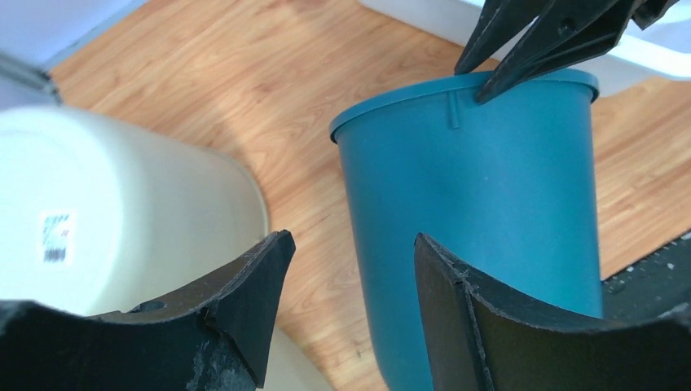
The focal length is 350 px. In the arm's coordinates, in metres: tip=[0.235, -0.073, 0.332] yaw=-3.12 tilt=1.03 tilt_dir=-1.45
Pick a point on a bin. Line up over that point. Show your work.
Bin: at (481, 187)
Going straight down, the gripper lands at: (376, 242)
Gap right in the picture ≈ 0.077 m
Gap up in the picture ≈ 0.038 m
Picture right, in the arm's axes = (cos(yaw), sin(yaw)) = (cos(-3.12), sin(-3.12)) = (-1.000, -0.022)
Picture up, in the arm's axes = (-sin(yaw), cos(yaw)) = (0.022, -1.000)
Move = gap right × picture right + gap up × picture up = 0.077 × (-1.000, -0.022) + 0.038 × (0.022, -1.000) = (-0.076, -0.040) m
Goal = tip + move = (0.235, -0.073) + (-0.076, -0.040) = (0.159, -0.113) m
Distance to move = √((-0.076)² + (-0.040)²) = 0.086 m
Already lined up (within 0.02 m)? 0.086 ≥ 0.02, so no
